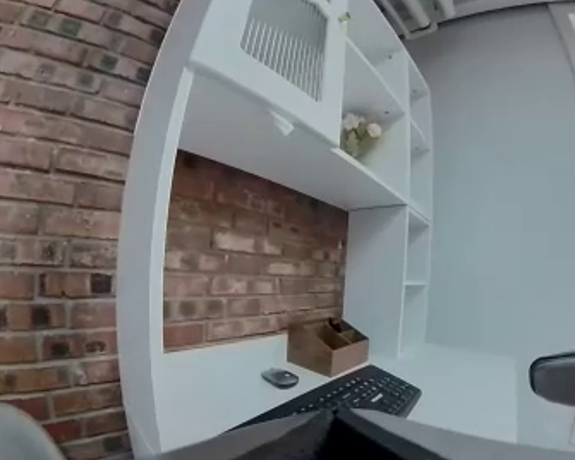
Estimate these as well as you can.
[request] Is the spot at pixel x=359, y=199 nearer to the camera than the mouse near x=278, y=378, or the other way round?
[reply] The mouse near x=278, y=378
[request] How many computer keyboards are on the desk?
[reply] There is one keyboard on the desk.
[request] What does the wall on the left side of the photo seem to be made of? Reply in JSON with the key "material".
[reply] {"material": "brick"}
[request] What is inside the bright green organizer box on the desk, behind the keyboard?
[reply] The organizer box on the desk is brown, not bright green, and it has something dark in it.
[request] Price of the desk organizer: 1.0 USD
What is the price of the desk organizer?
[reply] The desk organizer costs 1.0 USD.
